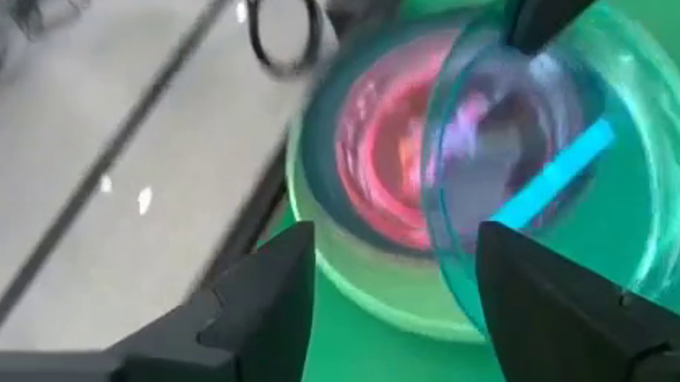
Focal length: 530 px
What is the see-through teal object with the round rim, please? A clear teal dish or bowl
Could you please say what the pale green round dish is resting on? It is resting on a green surface.
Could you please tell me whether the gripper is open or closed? The gripper is open, with a gap between its two black fingers.
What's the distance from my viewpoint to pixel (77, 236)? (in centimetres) 157.6
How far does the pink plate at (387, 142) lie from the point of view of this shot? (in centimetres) 35.7
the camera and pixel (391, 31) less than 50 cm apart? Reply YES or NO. YES
